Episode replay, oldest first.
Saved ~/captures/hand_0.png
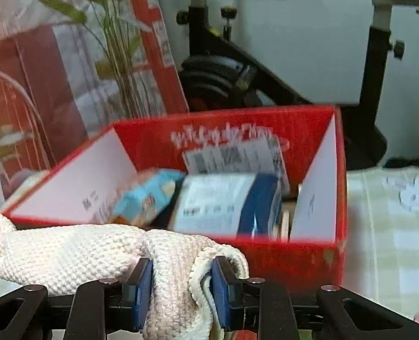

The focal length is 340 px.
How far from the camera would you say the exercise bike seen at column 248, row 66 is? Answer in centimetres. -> 107 centimetres from the camera.
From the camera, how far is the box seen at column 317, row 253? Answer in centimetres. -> It's 19 centimetres away.
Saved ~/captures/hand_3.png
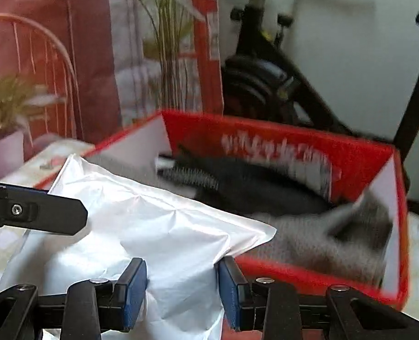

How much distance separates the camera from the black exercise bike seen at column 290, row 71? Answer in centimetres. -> Roughly 104 centimetres from the viewpoint.
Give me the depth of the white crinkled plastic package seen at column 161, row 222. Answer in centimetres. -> 15 centimetres, roughly.
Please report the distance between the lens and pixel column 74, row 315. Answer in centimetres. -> 7 centimetres, roughly.
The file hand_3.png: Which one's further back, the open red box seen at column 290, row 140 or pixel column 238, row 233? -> Looks like the open red box seen at column 290, row 140.
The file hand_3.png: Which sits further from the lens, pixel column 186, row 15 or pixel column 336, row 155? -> Pixel column 186, row 15 is further.
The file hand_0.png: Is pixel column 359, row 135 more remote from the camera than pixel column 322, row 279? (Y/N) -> Y
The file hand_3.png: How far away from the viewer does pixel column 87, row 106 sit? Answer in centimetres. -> Close to 74 centimetres.
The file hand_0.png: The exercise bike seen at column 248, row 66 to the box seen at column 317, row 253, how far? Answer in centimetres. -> Around 97 centimetres.
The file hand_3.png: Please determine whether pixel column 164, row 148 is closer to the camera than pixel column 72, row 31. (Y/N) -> Y
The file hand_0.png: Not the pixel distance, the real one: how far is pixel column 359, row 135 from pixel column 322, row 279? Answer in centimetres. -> Roughly 89 centimetres.
